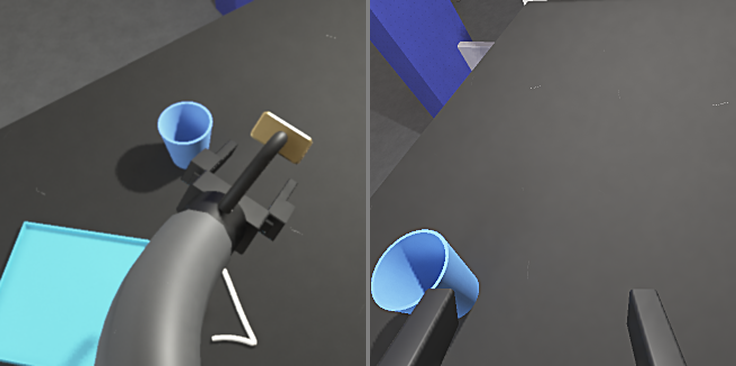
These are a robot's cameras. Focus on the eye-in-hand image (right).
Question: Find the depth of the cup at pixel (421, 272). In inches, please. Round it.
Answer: 14 in

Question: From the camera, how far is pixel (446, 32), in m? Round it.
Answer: 1.29 m

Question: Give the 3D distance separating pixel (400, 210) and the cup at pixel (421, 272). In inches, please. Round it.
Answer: 6 in

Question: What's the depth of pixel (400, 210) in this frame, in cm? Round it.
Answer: 48 cm

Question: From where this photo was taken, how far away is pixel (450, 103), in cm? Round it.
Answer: 60 cm

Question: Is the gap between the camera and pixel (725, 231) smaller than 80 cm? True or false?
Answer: true

